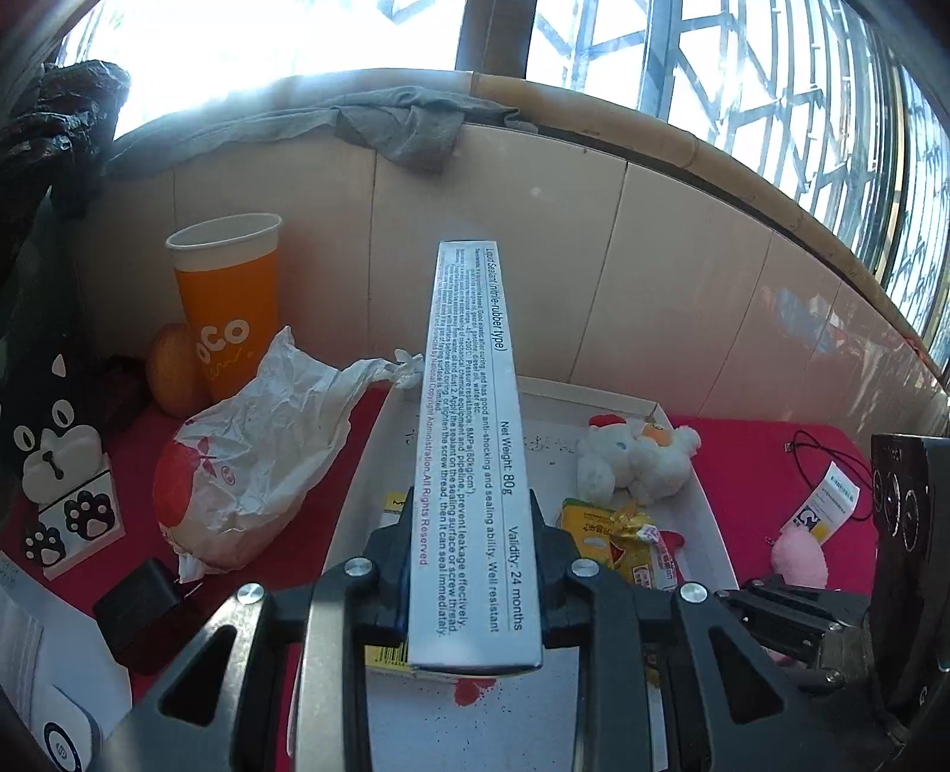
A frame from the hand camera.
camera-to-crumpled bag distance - 156 millimeters
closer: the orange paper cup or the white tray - The orange paper cup
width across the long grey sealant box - 28 millimeters
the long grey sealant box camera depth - 95 millimeters
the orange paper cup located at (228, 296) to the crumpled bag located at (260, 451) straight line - 112 millimeters
